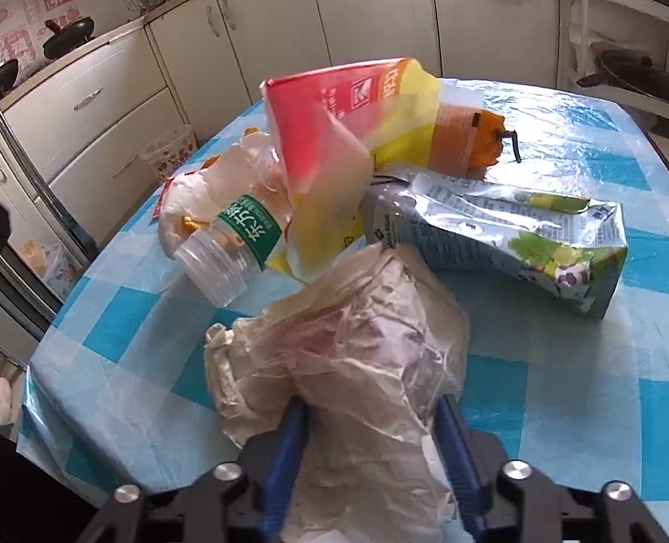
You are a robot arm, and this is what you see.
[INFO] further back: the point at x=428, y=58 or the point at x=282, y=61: The point at x=282, y=61.
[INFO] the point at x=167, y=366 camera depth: 20.0 centimeters.
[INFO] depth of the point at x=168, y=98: 127.6 centimeters.
